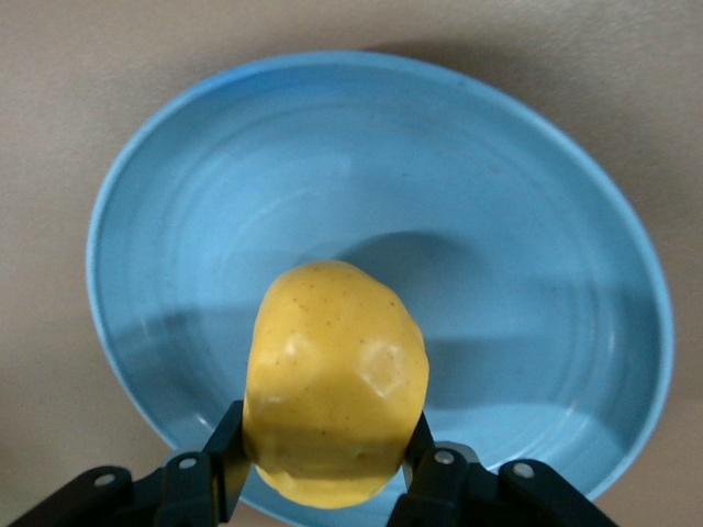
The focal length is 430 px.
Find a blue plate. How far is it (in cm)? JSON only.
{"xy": [391, 165], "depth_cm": 13.3}
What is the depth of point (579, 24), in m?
0.113
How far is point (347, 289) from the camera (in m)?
0.126
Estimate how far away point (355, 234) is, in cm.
14.8
